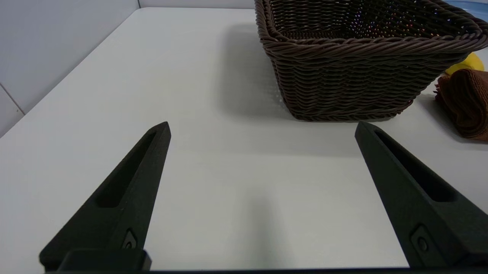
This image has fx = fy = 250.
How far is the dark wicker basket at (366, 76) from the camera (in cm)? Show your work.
Actual size ~ 16.2 cm
Edge pixels: (270, 60), (461, 60)
Size in the image = 461 - 270 = 191 px
Distance = focal length * actual size / size in the image = 250 * 16.2 / 191 = 21.2 cm
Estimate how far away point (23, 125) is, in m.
0.273
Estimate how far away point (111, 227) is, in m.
0.066
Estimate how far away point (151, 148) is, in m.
0.096
